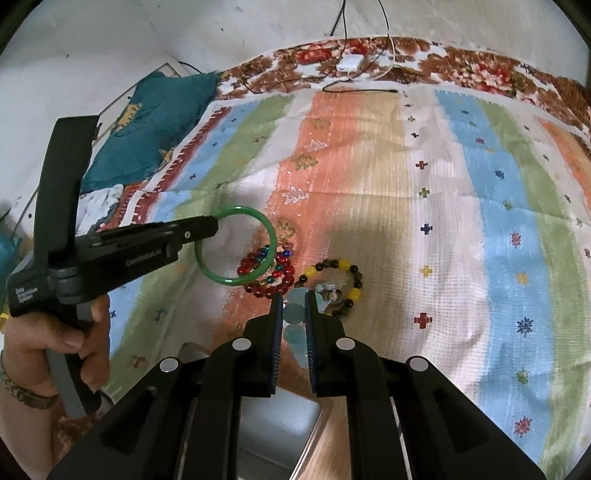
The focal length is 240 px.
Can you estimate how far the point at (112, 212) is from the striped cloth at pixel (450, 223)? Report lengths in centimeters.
75.8 cm

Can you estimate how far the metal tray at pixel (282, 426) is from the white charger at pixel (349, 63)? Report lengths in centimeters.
90.1 cm

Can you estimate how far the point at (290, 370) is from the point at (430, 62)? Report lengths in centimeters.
88.0 cm

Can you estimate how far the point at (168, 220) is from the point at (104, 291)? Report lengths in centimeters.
36.3 cm

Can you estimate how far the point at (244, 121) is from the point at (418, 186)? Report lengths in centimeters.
48.0 cm

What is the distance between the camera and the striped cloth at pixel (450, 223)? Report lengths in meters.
0.250 m

